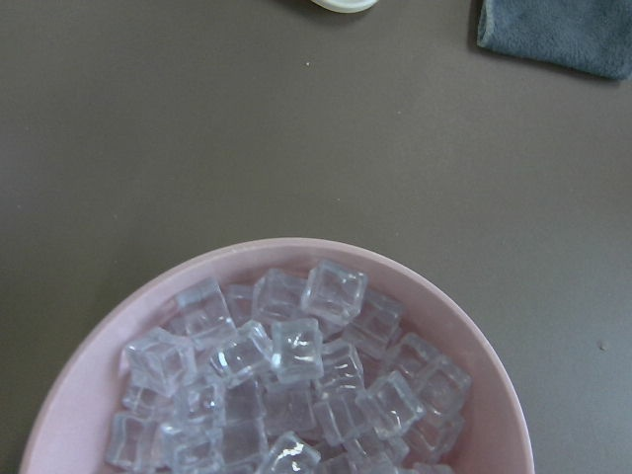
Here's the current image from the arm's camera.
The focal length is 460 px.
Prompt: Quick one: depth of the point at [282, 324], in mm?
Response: 218 millimeters

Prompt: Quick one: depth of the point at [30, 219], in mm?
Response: 271 millimeters

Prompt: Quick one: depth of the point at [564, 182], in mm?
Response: 327 millimeters

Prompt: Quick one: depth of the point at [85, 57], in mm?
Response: 292 millimeters

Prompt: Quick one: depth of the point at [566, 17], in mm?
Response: 338 millimeters

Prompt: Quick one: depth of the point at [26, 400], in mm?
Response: 256 millimeters

